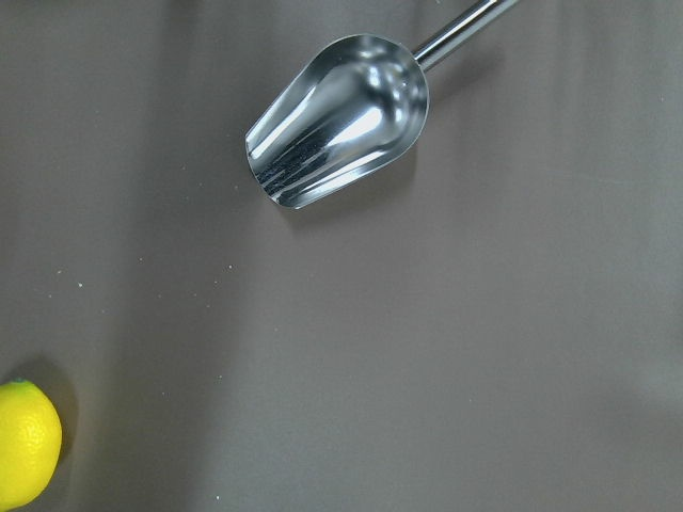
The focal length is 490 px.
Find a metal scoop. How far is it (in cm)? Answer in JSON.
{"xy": [342, 118], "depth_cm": 37.4}
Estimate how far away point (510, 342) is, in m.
0.398
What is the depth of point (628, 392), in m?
0.400
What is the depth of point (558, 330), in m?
0.399
